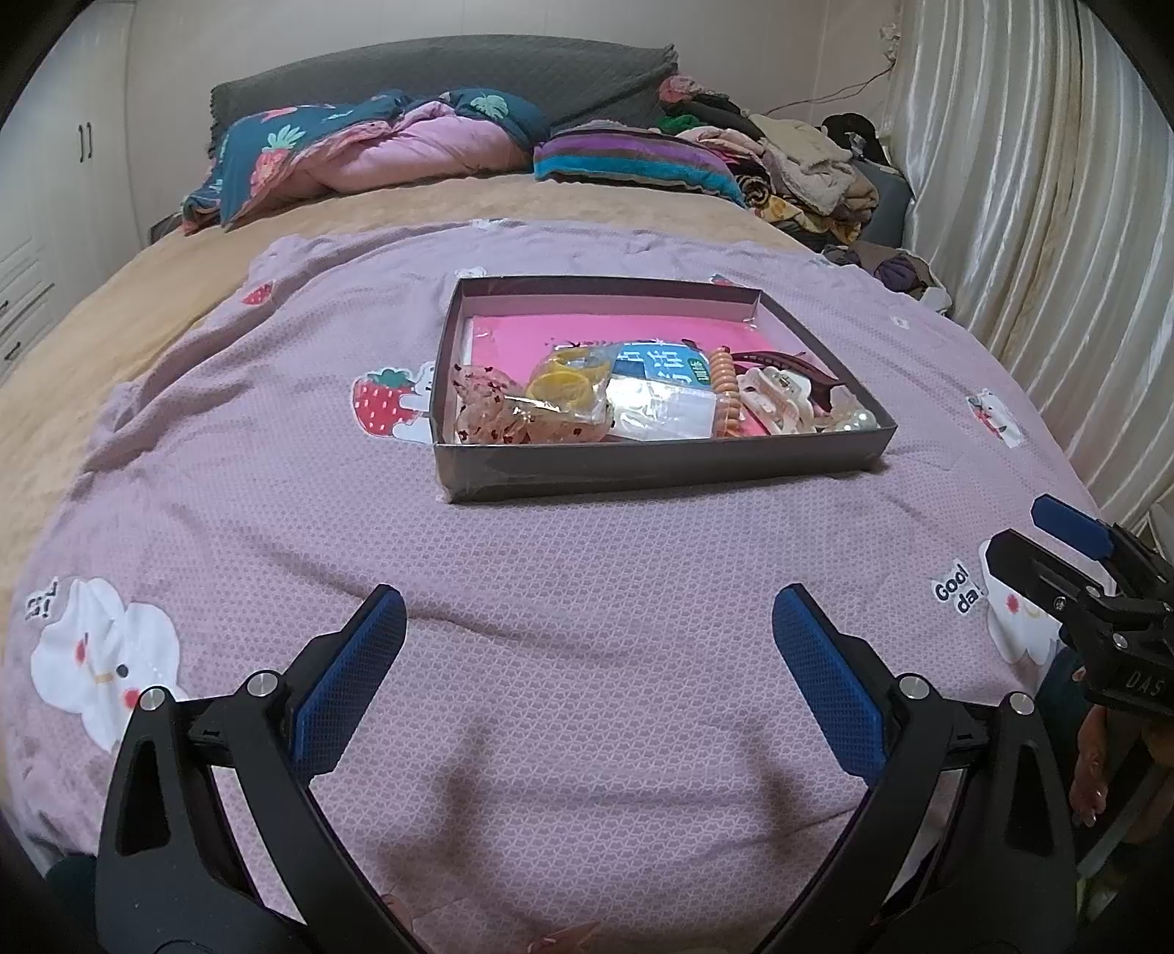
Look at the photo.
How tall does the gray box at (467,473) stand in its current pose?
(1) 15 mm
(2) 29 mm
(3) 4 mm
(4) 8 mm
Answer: 2
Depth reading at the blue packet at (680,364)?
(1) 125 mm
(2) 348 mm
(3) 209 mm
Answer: 2
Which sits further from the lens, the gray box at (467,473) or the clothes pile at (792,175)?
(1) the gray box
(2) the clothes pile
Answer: 2
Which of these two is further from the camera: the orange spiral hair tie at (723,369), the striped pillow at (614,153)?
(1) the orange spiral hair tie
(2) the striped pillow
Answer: 2
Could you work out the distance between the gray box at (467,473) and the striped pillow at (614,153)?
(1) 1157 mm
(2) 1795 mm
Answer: 1
